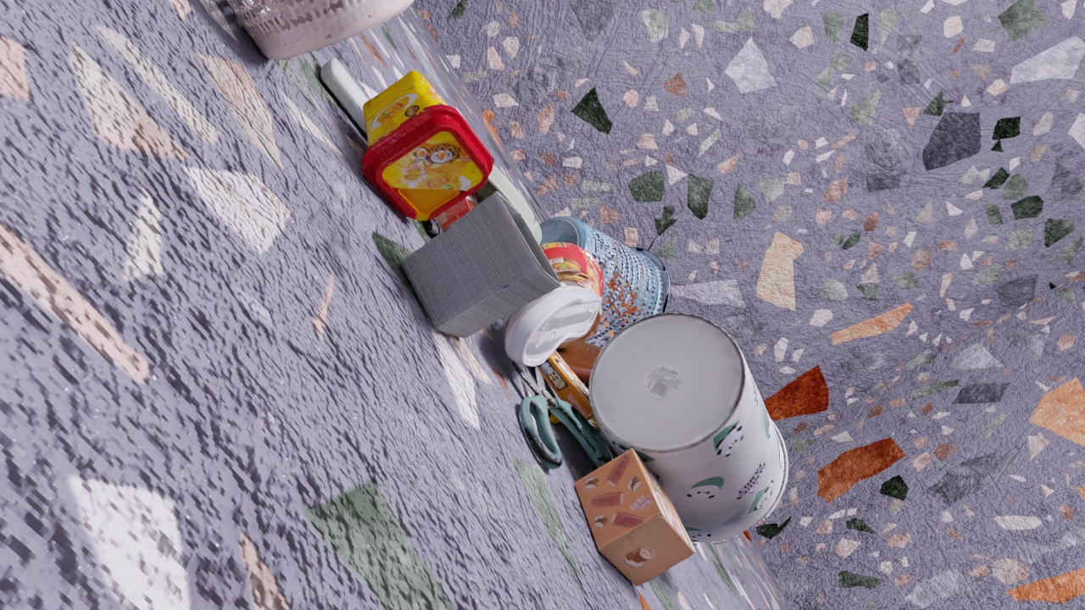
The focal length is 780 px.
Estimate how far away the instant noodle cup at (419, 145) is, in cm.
82.9
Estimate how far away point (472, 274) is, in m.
0.687
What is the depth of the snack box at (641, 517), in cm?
83.8
